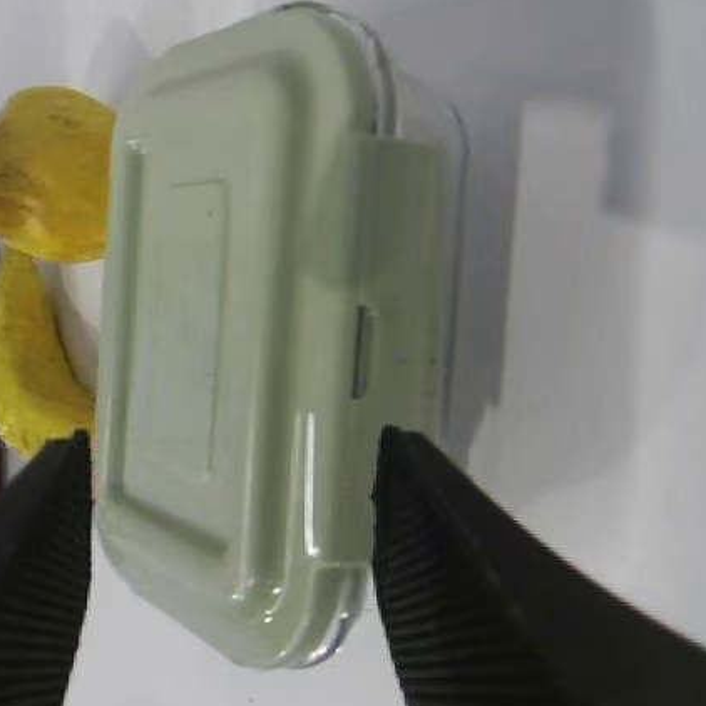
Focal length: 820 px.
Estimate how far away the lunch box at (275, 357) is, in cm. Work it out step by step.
Real size ≈ 14.0 cm
Opposite edges: (254, 666), (301, 2)
Apparent size = √((301 − 254)² + (666 − 2)²) = 666 px
Distance = focal length × real size / apparent size = 820 × 14.0 / 666 = 17.2 cm
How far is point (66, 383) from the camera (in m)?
0.354
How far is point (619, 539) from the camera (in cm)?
16.7
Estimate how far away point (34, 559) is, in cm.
9.0
